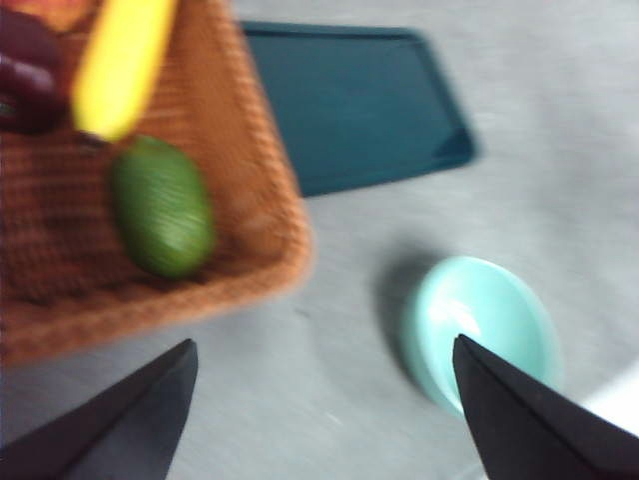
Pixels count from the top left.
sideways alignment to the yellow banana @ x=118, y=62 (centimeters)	12.9 to the left
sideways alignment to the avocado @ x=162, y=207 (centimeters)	9.2 to the left
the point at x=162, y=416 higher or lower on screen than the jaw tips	lower
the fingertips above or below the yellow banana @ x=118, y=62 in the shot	below
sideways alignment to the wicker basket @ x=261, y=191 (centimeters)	4.4 to the left
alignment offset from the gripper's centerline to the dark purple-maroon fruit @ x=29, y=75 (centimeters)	16.0 to the left, 6.9 up
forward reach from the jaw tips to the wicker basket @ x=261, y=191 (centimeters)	18.2
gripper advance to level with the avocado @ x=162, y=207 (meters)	0.136
